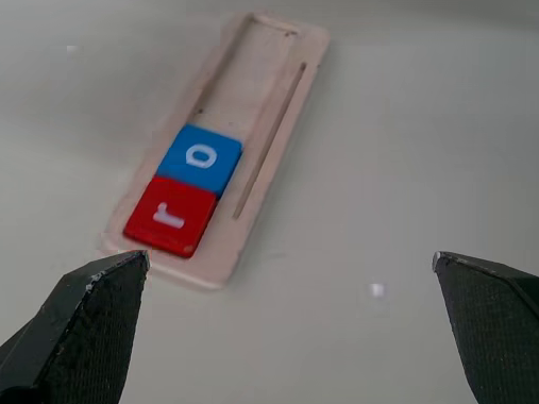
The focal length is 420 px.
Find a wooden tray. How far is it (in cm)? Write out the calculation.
Position in the image: (248, 94)
Opposite edges: (167, 121), (277, 168)
Span in pixels = sqrt((277 - 167)^2 + (168 - 121)^2) = 120 px
True span ≈ 5.8 cm
Distance = focal length * true span / span in pixels = 420 * 5.8 / 120 = 20.3 cm
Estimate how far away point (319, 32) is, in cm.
23.9
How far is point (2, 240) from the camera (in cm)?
17.2
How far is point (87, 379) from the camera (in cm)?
6.8
